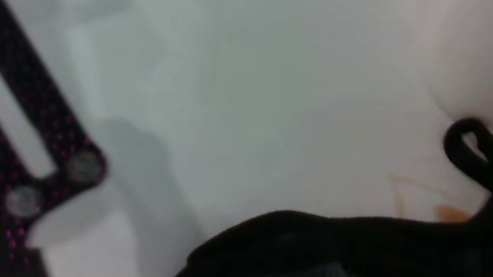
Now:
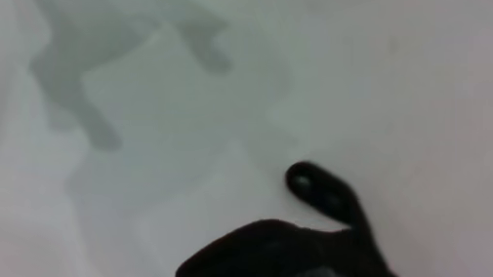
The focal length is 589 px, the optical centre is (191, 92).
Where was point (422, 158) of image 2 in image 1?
out of view
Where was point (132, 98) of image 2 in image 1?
[117, 275]
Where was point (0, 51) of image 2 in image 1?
out of view
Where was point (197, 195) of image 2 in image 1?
out of view
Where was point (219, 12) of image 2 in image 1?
[276, 137]
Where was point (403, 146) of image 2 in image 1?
out of view
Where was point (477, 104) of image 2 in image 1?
out of view
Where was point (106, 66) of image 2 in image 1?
[86, 196]
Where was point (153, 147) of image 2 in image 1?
out of view
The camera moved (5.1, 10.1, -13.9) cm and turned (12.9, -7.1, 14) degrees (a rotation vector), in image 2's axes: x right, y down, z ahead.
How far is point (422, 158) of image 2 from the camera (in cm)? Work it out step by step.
Match in image 1: out of view, so can't triangulate
Estimated depth: about 27.3 cm
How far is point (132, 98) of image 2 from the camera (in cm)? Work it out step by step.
Match in image 1: (117, 275)
Lens distortion: small
With the camera's turn undone = (117, 275) rotated by (-12.9, 7.1, -14) degrees = (254, 437)
Disparity in y = 437 - 98 = 339 px
Pixels from centre = 437 - 92 = 345 px
Depth = (focal length * move down - pixels from centre * move ahead) / disparity = (589 * 10.1 - 345 * (-13.9)) / 339 = (5948.9 - (-4795.5)) / 339 = 10744.4 / 339 = 31.7 cm
